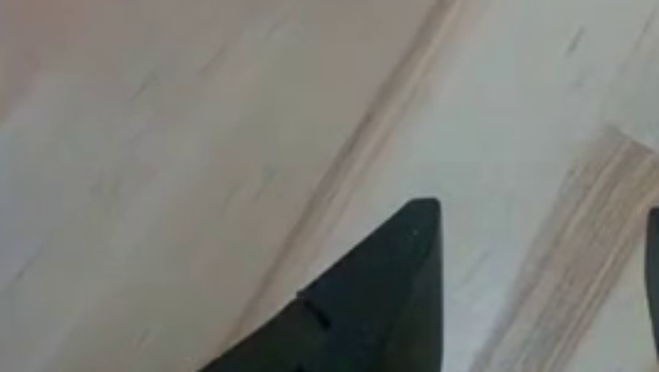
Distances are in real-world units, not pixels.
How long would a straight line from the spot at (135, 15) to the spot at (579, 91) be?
12.5 centimetres

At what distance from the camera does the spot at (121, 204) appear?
20.9 centimetres

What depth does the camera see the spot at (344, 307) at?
7.6 centimetres

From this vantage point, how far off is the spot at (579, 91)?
22.4 centimetres

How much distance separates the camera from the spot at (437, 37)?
22.6 centimetres

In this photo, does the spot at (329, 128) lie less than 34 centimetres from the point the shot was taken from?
Yep

